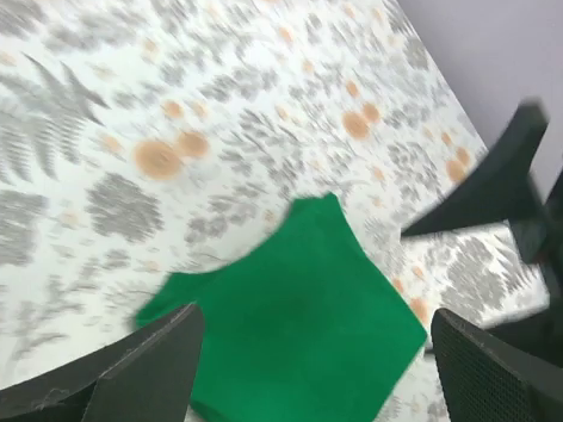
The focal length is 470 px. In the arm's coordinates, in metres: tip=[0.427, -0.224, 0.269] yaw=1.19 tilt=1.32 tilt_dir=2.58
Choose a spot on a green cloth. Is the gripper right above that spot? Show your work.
Green cloth: at (309, 345)
Spot straight below the gripper: (116, 389)
Error right in the image ≈ 0.164 m
Error up in the image ≈ 0.051 m
Image right, in the arm's axes = (cos(yaw), sin(yaw)) = (cos(1.19), sin(1.19)) = (0.372, 0.928)
Image up, in the arm's axes = (-sin(yaw), cos(yaw)) = (-0.928, 0.372)
Move = error right · image right + error up · image up = 0.164 · (0.372, 0.928) + 0.051 · (-0.928, 0.372) = (0.014, 0.171) m
Goal = tip + move = (0.427, -0.224) + (0.014, 0.171) = (0.441, -0.053) m
Length of the move = √(0.014² + 0.171²) = 0.172 m
Lined up (within 0.02 m)? 0.172 ≥ 0.02, so no
